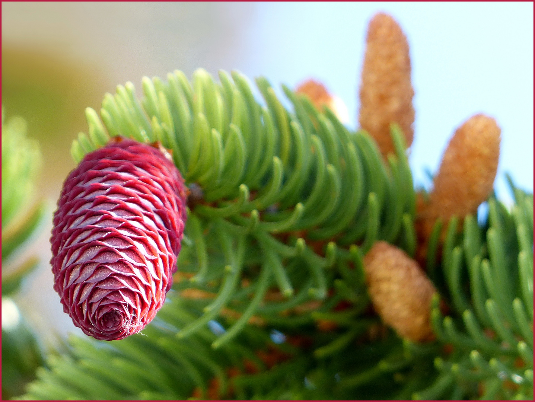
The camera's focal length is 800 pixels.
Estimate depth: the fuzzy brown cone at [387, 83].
0.175 metres
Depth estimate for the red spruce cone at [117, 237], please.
0.119 metres
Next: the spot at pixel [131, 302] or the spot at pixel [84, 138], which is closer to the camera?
the spot at pixel [131, 302]
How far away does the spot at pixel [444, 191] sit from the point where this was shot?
0.165 metres
